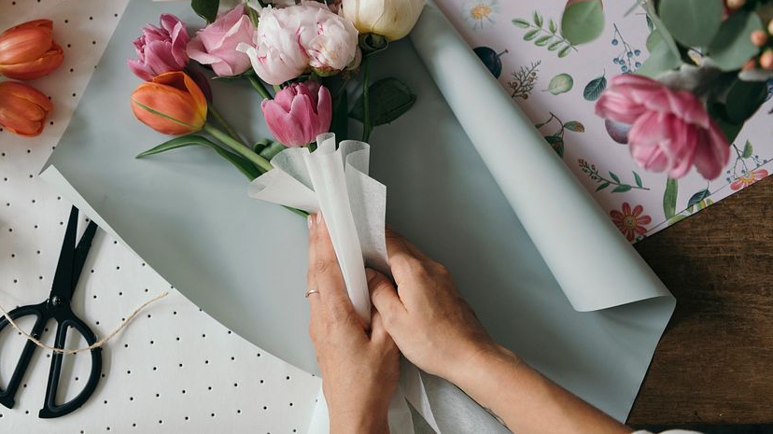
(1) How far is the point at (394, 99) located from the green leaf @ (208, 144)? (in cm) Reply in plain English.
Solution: Roughly 15.9 cm.
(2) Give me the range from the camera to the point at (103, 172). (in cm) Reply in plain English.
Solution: Approximately 89.3 cm.
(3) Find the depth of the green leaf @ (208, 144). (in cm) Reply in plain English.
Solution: 86.6 cm from the camera.
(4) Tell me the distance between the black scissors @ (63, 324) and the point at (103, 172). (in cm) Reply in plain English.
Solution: That's roughly 13.5 cm.
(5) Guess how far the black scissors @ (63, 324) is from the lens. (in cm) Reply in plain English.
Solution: Somewhere near 89.5 cm.
